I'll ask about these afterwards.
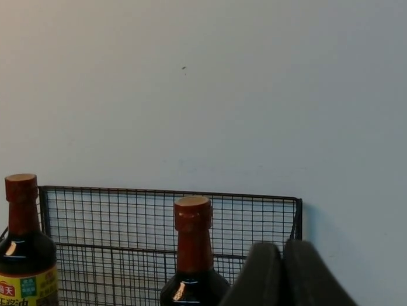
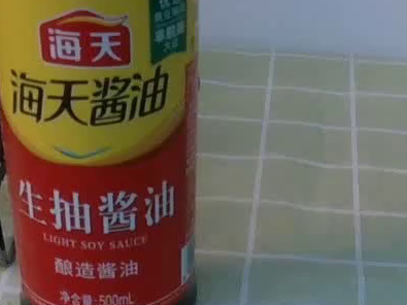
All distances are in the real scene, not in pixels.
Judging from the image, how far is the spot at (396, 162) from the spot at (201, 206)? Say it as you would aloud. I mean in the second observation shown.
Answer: eleven centimetres
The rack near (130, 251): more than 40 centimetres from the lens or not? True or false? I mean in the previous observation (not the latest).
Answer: true
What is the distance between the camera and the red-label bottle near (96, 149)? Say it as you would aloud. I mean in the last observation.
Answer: twenty-nine centimetres
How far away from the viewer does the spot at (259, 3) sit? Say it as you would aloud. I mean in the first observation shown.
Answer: sixty centimetres
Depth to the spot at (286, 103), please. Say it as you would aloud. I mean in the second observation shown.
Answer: fifty-three centimetres
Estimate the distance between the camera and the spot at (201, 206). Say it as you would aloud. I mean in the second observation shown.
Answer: forty-four centimetres
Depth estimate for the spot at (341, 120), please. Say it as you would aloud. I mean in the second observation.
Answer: fifty-two centimetres
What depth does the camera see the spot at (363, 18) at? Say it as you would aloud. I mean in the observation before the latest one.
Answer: fifty-seven centimetres
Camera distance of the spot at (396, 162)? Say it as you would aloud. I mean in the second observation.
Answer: forty-eight centimetres
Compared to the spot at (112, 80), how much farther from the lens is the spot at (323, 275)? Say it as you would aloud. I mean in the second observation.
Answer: twelve centimetres
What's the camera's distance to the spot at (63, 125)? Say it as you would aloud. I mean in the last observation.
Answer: twenty-eight centimetres
